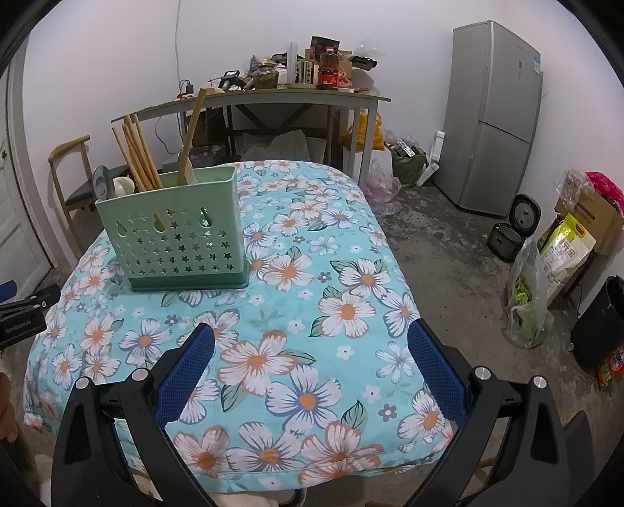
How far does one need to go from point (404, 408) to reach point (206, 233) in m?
0.276

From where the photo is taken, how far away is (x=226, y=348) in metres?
0.227

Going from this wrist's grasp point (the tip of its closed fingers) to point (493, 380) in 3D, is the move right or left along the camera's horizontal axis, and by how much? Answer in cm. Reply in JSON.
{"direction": "right", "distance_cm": 6.2}

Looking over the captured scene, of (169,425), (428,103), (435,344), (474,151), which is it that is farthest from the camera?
(428,103)

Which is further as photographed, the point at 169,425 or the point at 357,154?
the point at 357,154

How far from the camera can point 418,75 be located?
1.484m

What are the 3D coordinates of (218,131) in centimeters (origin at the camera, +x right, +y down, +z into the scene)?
(-71.1, -98.9, 160.2)

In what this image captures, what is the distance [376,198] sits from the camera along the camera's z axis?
4.865ft

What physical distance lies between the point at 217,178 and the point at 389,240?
3.730 feet

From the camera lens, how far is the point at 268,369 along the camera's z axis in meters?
0.212

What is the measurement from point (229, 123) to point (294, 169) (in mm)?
1642

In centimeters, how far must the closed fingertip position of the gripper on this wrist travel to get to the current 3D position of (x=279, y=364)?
11.4

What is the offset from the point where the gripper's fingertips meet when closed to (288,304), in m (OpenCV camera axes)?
(-0.024, 0.018, 0.146)

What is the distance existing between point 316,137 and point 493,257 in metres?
1.376

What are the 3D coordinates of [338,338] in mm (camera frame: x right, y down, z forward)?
(31, 84, 241)

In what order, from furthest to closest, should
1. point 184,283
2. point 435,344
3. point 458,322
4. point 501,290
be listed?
point 501,290, point 458,322, point 184,283, point 435,344

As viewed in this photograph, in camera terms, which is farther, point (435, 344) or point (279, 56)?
point (279, 56)

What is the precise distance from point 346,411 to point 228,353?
0.426ft

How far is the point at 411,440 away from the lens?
162 millimetres

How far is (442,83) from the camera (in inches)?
58.43

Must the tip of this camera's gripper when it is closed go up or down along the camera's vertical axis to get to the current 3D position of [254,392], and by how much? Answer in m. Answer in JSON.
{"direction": "down", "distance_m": 0.088}

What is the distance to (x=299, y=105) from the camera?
1521 mm

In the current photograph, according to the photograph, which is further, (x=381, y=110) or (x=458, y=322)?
(x=381, y=110)

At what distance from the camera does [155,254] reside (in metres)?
0.252

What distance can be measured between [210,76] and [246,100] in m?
1.553

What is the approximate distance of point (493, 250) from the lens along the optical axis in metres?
1.217

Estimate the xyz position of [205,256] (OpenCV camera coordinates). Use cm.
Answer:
(-12.3, -0.1, 26.7)
